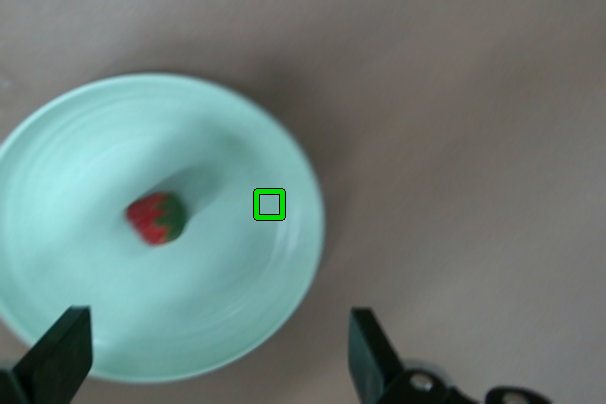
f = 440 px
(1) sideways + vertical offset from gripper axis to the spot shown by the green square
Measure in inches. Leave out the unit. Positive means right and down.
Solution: [0.9, -0.8]
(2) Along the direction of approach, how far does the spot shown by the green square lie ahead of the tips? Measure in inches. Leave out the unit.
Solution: 4.4
